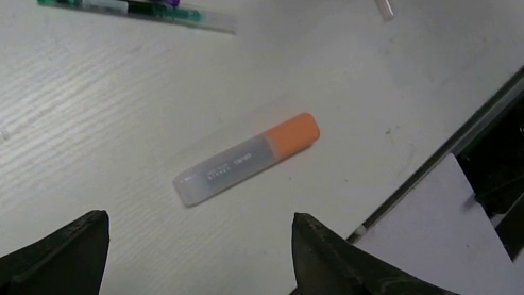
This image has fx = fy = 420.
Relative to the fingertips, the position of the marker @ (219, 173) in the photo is higher.
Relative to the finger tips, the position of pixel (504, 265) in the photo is lower.
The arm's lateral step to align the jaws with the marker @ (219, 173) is 0.9 cm to the right.
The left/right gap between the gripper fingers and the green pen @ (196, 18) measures 0.9 cm to the left.
